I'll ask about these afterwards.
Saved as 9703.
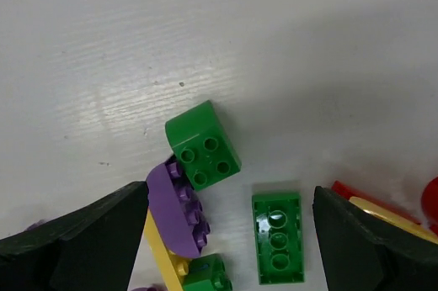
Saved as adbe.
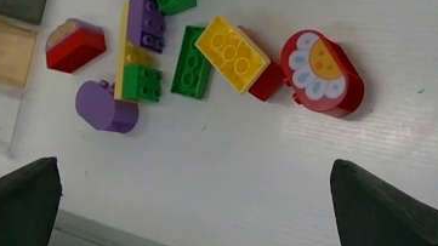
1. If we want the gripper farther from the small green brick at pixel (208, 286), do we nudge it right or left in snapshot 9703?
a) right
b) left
a)
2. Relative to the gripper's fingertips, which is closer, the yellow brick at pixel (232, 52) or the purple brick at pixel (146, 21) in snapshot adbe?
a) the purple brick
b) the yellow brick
b)
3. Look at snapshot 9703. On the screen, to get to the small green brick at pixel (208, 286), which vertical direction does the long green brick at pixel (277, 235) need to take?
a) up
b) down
b)
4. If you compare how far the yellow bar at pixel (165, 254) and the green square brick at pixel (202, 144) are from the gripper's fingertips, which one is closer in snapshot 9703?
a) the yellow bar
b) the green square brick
b)
